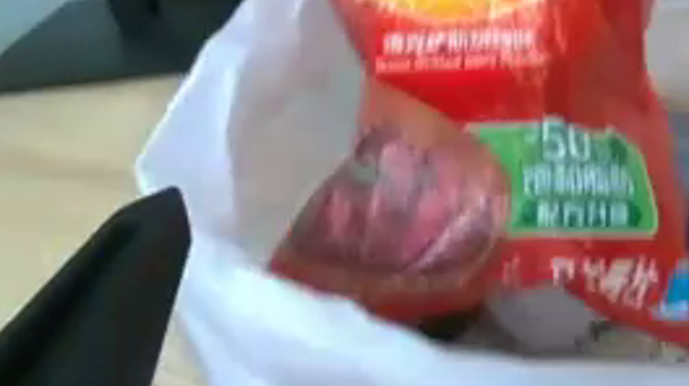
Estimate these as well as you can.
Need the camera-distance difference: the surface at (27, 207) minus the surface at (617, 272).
It's 316 mm deeper.
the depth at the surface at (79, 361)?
Approximately 94 mm.
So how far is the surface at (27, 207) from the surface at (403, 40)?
approx 352 mm
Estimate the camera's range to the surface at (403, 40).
It's 223 mm away.
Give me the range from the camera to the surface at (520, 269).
203 mm from the camera.
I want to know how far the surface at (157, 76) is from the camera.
Looks like 632 mm.
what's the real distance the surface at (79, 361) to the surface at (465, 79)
Estimated: 140 mm.
